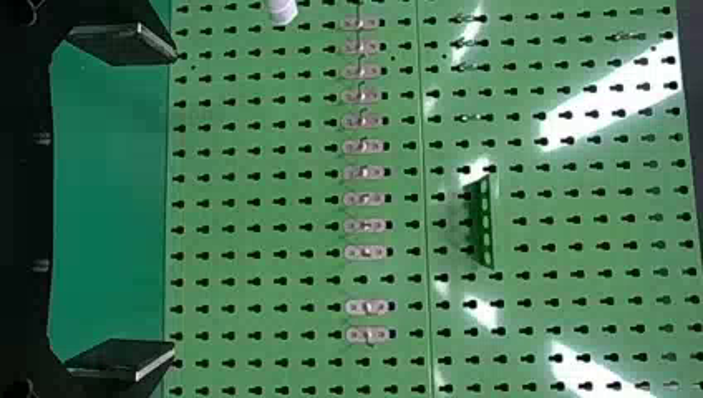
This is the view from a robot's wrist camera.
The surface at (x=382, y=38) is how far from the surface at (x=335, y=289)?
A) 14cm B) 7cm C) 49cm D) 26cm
C

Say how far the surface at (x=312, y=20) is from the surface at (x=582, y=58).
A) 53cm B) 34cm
A

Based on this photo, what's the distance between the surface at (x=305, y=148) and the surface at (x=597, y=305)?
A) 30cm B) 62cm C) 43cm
B

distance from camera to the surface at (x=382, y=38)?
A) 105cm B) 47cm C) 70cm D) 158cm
C

